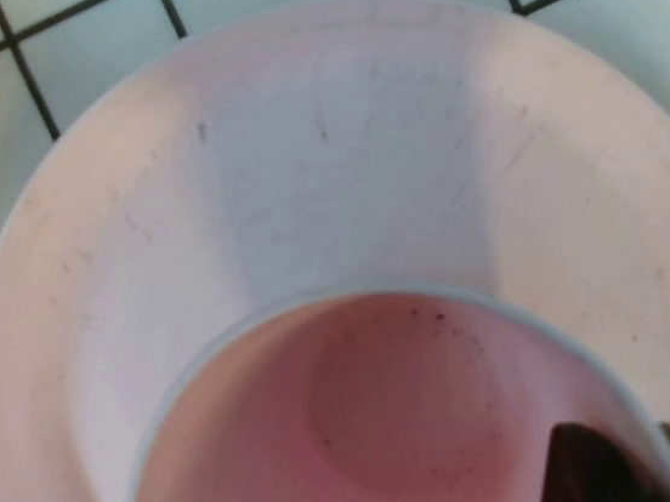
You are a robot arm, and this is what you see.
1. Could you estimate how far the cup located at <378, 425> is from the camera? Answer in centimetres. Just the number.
20.6
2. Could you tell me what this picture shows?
It is a close-up view looking down at a pink cup in front of a round, pale plate or dish with small dark marks on it.
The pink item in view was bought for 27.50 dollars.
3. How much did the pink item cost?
27.50 dollars
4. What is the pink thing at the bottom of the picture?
A cup
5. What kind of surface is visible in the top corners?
It is a pale surface with a grid of dark lines, like tiles.
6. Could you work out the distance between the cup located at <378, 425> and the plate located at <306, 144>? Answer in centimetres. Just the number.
8.4
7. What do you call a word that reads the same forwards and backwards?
A palindrome
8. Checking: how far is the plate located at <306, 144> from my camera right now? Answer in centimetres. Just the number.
21.8
